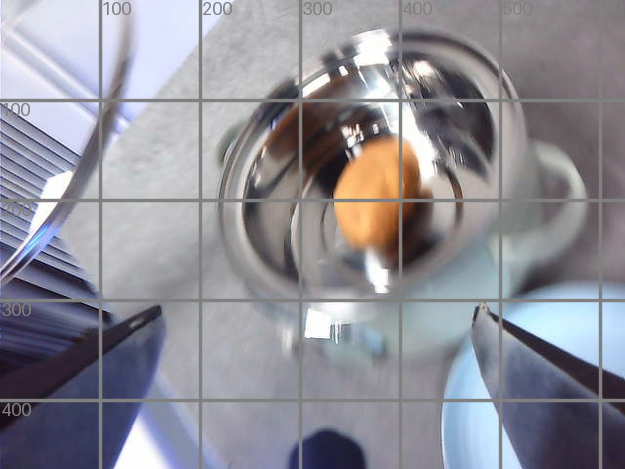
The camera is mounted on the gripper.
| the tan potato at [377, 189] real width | 68 millimeters |
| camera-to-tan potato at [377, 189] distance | 344 millimeters |
